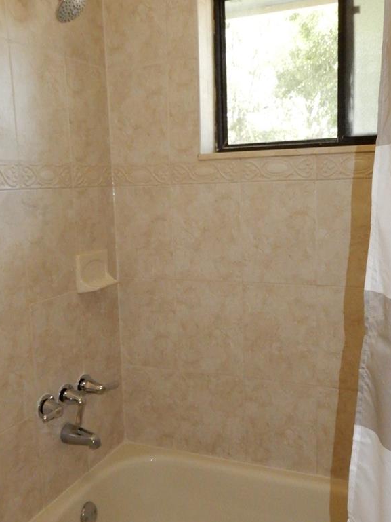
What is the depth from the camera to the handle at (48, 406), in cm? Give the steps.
Edge pixels: (47, 394), (47, 423)
True size across the view ~ 8.9 cm
Size in the image = 423 - 394 = 29 px
Focal length ~ 560 px
Distance from the camera = focal length * true size / size in the image = 560 * 8.9 / 29 = 171.9 cm
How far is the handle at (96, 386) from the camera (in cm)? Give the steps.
Edge pixels: (78, 378), (115, 388)
True size across the view ~ 13.3 cm
Size in the image = sqrt((115 - 78)**2 + (388 - 378)**2) = 38 px
Distance from the camera = focal length * true size / size in the image = 560 * 13.3 / 38 = 196.0 cm
